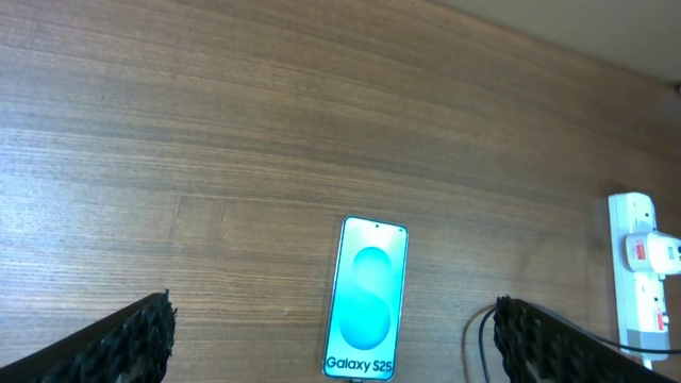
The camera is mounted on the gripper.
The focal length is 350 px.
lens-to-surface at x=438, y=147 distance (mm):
398
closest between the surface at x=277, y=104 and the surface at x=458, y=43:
surface at x=277, y=104
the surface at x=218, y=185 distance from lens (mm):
312
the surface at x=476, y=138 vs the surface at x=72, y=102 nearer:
surface at x=72, y=102
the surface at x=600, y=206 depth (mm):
464
